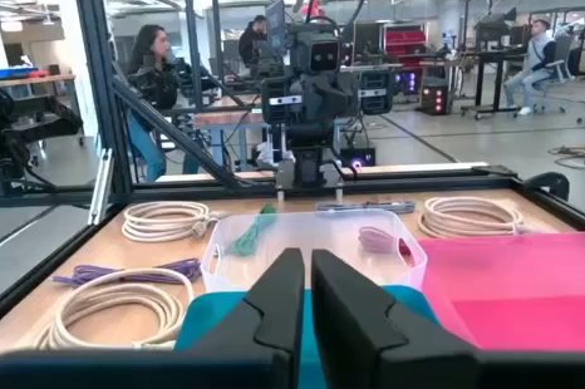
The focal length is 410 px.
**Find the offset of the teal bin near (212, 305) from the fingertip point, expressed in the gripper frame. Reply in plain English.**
5.9 cm to the left, 14.8 cm down and 19.0 cm forward, gripper frame.

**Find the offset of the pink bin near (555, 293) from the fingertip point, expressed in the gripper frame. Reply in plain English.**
28.3 cm to the right, 18.3 cm down and 26.0 cm forward, gripper frame.

